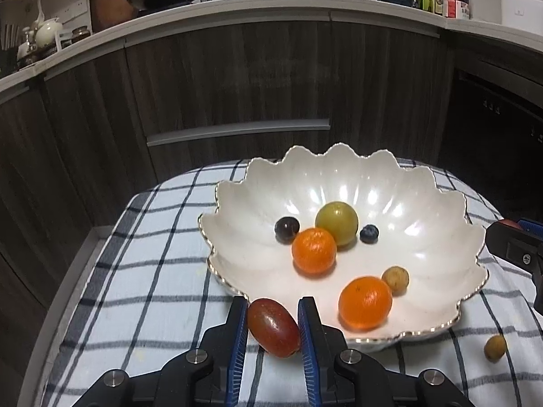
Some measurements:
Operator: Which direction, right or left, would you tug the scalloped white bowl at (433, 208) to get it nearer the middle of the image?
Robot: left
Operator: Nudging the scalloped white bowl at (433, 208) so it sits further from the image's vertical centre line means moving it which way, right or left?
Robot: right
